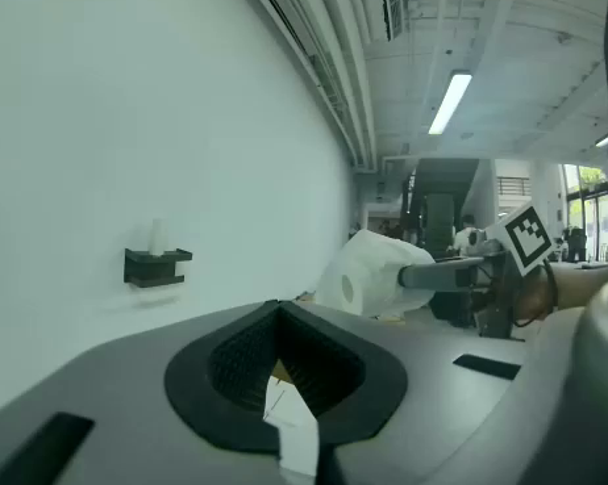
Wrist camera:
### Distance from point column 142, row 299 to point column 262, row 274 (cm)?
Approx. 70.0 cm

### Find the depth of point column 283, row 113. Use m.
Approx. 1.170 m

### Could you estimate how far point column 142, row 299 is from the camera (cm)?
Approx. 48.3 cm

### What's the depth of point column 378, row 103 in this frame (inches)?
Approx. 90.8 in

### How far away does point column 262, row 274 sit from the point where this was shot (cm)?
Approx. 114.2 cm

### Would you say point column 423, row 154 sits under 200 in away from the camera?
Yep

